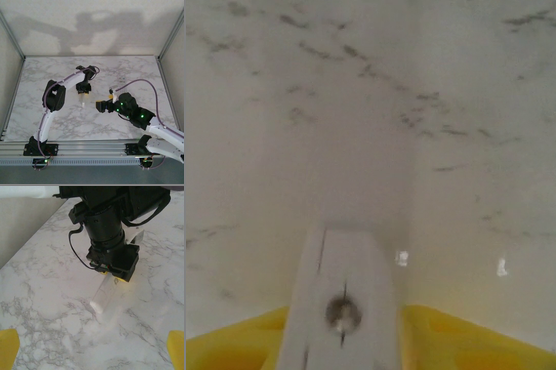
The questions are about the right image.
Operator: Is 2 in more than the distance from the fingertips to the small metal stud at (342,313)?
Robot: yes
